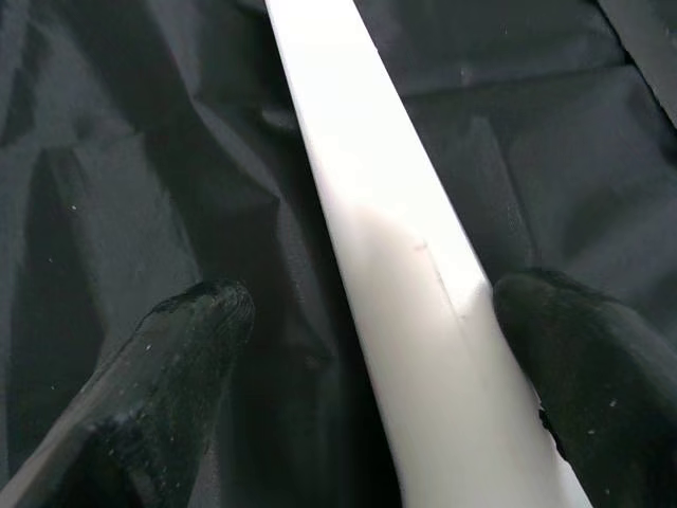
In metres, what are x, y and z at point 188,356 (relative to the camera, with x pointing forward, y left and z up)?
(0.068, 0.023, -0.017)

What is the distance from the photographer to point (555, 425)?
3.06 inches

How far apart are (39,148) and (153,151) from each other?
39mm

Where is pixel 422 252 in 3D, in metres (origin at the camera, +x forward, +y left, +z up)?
(0.104, -0.021, -0.001)

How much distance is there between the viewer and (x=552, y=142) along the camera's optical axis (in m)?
0.156

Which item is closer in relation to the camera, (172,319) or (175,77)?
(172,319)

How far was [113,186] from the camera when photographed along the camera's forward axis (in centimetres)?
14.6

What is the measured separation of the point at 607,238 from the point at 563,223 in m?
0.015

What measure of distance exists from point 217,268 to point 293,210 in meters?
0.030

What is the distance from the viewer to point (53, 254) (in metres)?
0.134

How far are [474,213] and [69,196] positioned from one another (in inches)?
5.27

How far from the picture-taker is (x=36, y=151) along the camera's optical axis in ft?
0.494

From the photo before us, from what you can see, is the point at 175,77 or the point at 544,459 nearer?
the point at 544,459

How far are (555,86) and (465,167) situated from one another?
5.9cm

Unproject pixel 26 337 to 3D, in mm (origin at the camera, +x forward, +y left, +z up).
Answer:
(124, 89, -26)

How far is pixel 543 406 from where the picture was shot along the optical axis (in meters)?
0.083

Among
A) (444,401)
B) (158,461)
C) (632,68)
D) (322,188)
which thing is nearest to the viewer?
(158,461)

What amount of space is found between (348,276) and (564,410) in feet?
0.189

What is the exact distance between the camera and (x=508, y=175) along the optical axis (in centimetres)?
14.8

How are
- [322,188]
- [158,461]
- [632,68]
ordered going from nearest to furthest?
[158,461], [322,188], [632,68]

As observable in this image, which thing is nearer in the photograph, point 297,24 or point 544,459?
point 544,459

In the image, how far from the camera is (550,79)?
6.76 inches

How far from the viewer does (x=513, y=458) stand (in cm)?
8.1
